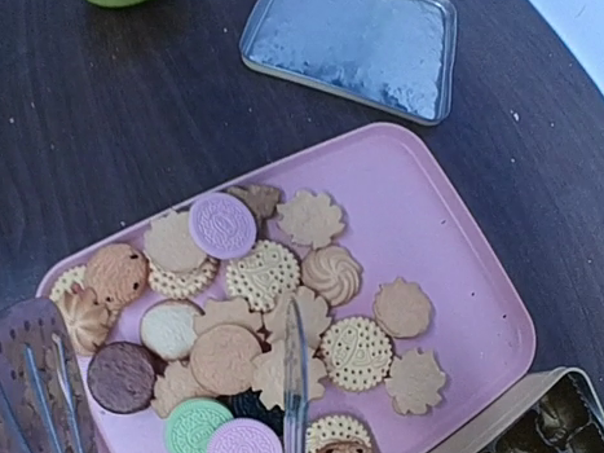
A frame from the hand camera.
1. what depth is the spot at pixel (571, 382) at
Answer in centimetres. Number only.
24.3
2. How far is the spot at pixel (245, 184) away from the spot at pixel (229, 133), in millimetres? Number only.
50
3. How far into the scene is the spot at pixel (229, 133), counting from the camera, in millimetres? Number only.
323
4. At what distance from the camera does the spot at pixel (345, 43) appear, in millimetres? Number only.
373
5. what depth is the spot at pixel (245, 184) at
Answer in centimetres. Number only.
29.8
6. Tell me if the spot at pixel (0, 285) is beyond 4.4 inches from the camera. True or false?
True.
